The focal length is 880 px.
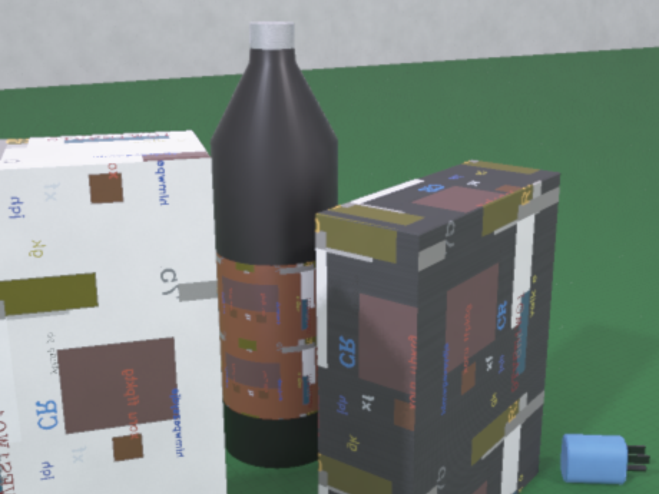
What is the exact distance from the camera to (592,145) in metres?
1.796

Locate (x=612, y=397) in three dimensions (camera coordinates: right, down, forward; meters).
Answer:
(0.240, 0.128, 0.738)

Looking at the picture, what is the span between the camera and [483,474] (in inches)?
21.59

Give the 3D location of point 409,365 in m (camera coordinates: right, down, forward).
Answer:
(0.041, 0.062, 0.455)

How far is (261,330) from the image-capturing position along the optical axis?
60.8 cm

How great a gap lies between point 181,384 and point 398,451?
0.175 m

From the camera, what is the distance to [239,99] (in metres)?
0.585

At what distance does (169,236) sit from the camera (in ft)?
1.051

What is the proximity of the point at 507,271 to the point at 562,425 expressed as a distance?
227 mm

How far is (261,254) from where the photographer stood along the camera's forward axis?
59.1 cm

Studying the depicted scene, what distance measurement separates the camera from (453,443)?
0.505m

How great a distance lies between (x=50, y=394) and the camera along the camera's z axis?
32.6 centimetres
